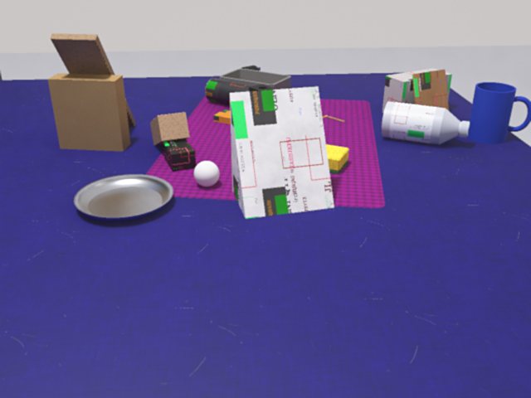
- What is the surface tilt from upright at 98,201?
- ~90°
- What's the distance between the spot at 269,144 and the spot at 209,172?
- ~0.11 m
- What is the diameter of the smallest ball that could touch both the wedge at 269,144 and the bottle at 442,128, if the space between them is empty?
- ~0.23 m
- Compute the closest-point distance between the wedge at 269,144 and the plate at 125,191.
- ~0.09 m
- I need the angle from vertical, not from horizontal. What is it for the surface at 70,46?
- ~34°
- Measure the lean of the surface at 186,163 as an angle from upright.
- ~0°
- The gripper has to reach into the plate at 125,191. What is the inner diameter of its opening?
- ~0.14 m
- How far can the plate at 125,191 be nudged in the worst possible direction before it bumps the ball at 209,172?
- ~0.04 m
